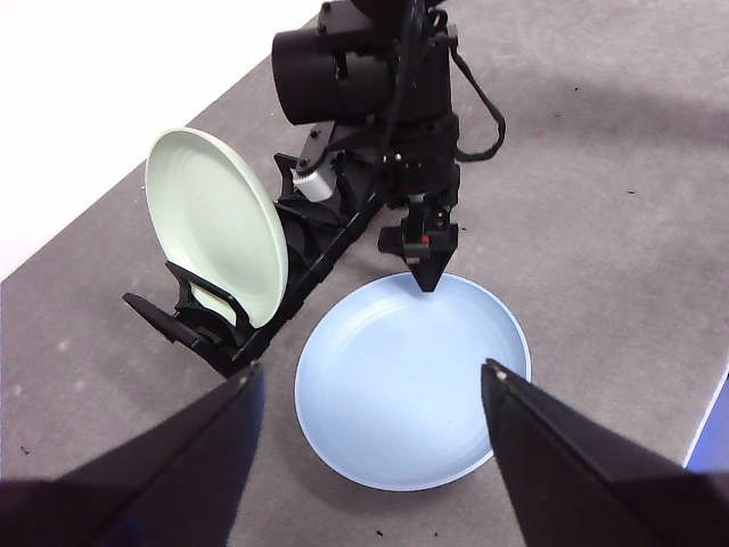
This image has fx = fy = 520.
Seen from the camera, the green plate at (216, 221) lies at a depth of 504 millimetres.
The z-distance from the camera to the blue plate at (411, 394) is 442 millimetres.
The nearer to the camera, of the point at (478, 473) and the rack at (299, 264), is the point at (478, 473).
